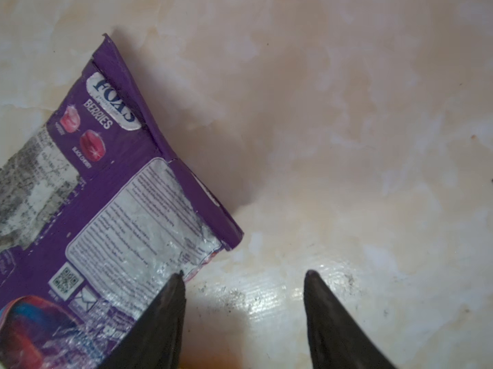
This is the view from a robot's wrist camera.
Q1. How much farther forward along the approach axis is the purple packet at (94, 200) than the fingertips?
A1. 3.2 centimetres

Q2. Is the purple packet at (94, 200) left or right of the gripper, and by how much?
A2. 7.3 centimetres left

